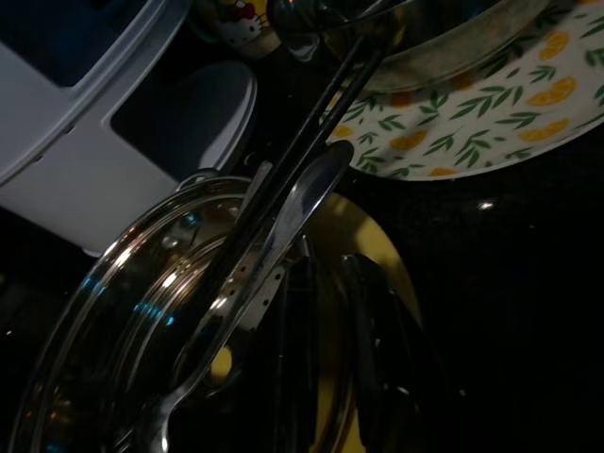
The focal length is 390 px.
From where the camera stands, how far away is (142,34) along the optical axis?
24.2 cm

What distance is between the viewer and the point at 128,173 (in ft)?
0.867

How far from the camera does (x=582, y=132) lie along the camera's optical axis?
0.154m

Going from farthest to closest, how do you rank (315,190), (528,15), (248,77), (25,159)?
(248,77) → (25,159) → (528,15) → (315,190)

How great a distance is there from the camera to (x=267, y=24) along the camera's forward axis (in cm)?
36.6

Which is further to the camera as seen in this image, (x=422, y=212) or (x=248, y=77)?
(x=248, y=77)

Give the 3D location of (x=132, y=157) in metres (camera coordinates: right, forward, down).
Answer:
(-0.117, 0.258, -0.048)

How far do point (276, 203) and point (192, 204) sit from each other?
0.086 meters

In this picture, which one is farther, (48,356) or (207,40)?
(207,40)

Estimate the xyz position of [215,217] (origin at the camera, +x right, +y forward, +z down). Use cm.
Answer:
(-5.2, 22.3, -0.5)

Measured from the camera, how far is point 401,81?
0.208m

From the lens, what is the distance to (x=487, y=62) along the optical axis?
21.2cm

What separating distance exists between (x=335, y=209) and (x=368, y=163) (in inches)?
1.56

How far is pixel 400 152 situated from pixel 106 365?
8.46 inches

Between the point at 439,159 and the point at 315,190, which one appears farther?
the point at 439,159

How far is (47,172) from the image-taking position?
0.248 meters

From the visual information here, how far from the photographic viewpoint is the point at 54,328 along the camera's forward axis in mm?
221

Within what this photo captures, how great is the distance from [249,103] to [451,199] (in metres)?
0.205

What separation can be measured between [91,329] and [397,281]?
0.186 meters

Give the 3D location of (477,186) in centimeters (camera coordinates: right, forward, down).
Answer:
(8.3, 17.8, -1.9)

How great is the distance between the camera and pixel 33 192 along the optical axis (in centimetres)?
26.1

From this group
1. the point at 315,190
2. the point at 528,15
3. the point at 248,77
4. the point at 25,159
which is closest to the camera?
the point at 315,190

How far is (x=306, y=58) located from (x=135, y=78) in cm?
11.2
